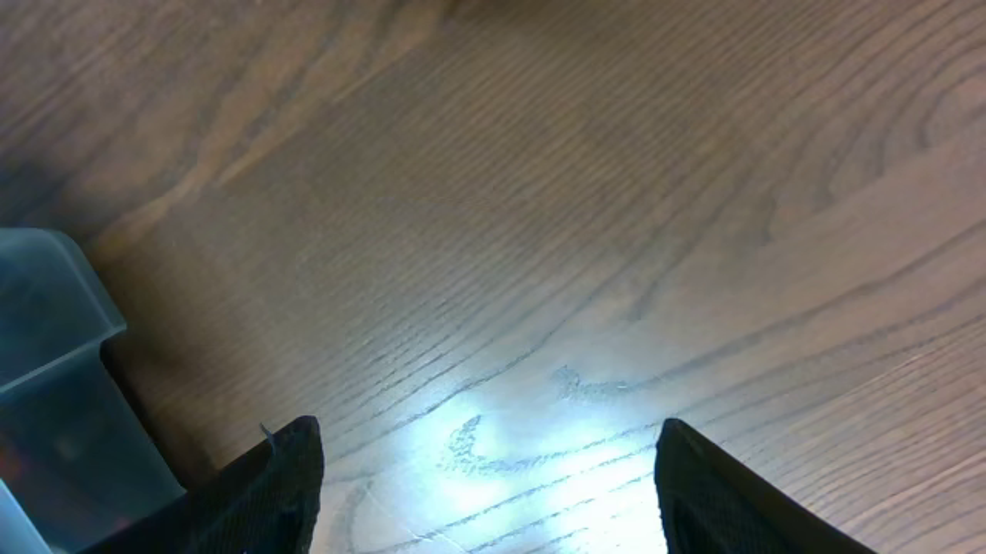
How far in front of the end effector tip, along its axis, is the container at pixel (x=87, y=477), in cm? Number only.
10.6
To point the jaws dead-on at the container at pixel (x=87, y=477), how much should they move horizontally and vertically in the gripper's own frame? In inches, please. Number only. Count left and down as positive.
7.8, 4.7
